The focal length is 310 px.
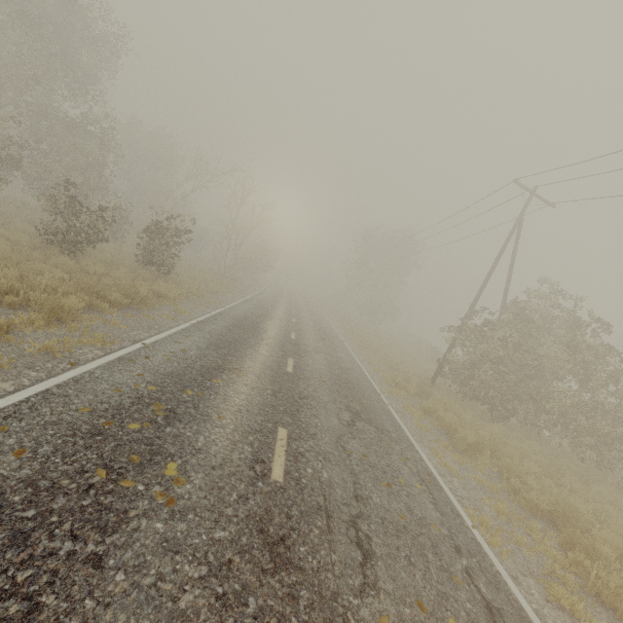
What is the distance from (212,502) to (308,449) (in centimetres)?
222

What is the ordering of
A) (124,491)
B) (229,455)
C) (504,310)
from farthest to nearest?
(504,310), (229,455), (124,491)

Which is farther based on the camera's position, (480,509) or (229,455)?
(480,509)

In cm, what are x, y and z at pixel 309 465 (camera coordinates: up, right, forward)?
(-249, -4, 502)

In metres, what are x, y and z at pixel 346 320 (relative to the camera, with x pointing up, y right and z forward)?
(-1.02, 3.82, 34.41)

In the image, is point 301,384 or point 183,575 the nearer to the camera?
point 183,575

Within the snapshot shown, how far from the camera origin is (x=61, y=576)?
2359 millimetres

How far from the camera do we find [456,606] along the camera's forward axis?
3.57 m

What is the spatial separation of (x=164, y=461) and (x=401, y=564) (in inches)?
126

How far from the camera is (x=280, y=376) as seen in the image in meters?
8.62

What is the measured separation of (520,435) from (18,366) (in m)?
16.6

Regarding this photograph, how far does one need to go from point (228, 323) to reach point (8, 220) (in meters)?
11.9

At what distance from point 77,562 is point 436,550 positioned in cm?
430

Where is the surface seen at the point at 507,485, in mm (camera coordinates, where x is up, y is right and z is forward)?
(-4663, 5264, 8359)

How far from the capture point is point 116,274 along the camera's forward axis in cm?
1255

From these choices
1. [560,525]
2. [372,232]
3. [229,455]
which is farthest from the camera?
[372,232]

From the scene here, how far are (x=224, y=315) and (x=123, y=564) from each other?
11414 mm

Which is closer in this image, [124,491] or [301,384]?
[124,491]

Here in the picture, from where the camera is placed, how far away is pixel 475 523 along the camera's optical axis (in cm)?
580

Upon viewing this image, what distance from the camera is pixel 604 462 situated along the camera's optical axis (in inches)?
445

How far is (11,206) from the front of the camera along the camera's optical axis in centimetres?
1728

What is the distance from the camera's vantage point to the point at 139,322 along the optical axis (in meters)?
9.16

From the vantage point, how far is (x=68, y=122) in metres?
18.2
